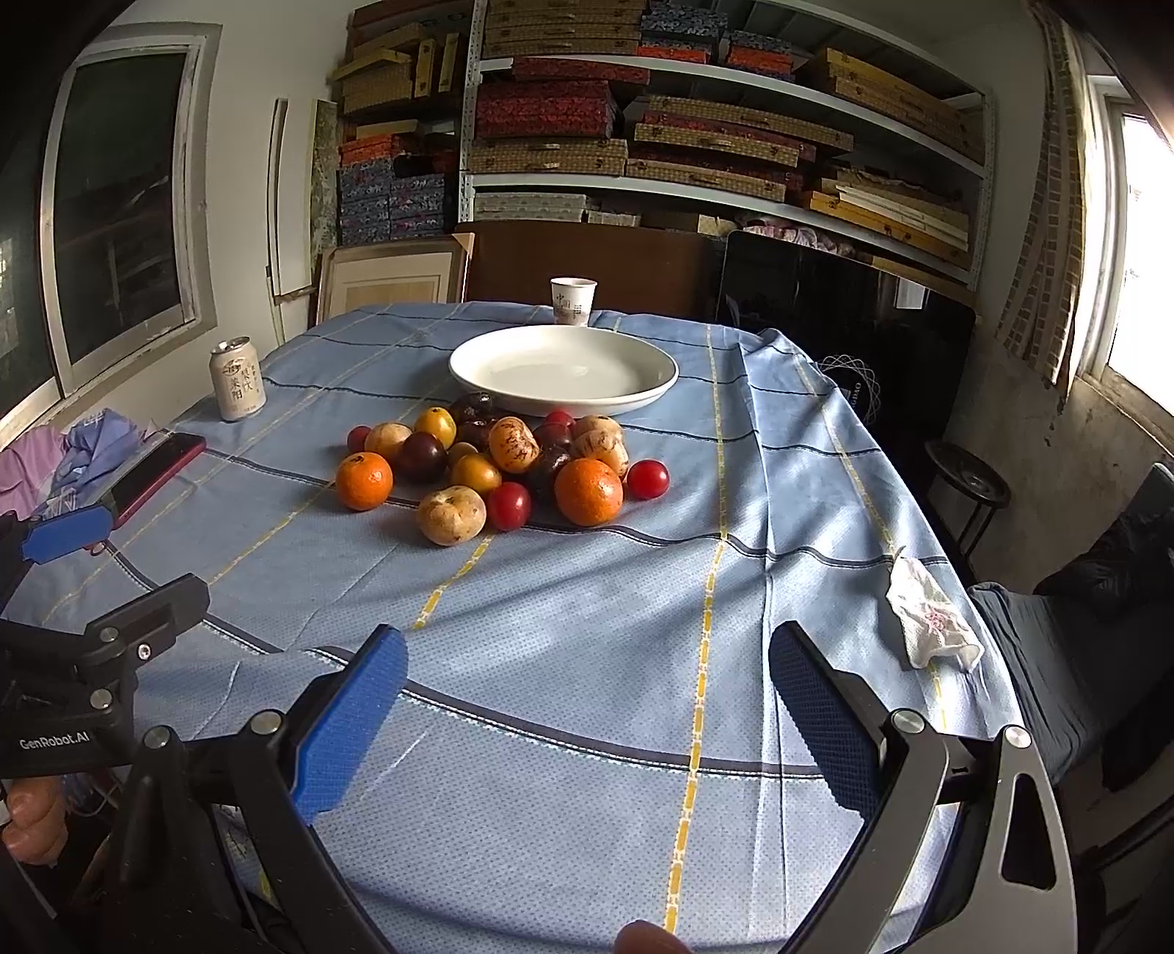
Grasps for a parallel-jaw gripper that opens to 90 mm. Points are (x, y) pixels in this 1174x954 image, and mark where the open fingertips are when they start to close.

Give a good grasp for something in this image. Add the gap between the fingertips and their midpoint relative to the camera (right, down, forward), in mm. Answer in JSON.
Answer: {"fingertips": [[324, 495], [409, 481]], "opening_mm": 68, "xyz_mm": [-168, -9, 311]}

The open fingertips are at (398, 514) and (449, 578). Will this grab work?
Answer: No

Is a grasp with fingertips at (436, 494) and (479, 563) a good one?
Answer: Yes

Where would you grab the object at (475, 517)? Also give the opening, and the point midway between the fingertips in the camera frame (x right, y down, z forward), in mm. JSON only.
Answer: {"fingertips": [[401, 515], [511, 533]], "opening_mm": 81, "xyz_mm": [-90, 16, 290]}

